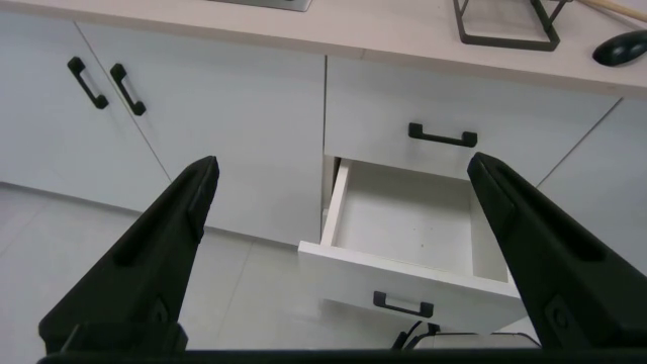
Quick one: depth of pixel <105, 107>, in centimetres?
64.3 centimetres.
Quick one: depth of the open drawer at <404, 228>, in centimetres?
71.1 centimetres.
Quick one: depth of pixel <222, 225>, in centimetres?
94.3 centimetres.
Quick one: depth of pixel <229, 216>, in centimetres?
88.7 centimetres.
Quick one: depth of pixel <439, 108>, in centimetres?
47.2 centimetres.
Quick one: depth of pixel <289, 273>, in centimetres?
99.0 centimetres.
